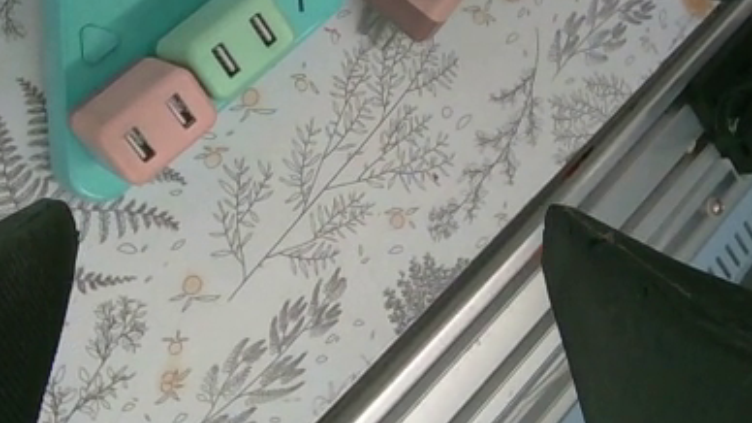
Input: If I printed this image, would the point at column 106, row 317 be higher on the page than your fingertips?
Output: no
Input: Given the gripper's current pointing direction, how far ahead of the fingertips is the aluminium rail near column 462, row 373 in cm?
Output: 7.1 cm
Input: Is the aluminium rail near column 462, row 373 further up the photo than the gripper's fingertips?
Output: no
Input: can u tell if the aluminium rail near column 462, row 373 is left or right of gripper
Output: right
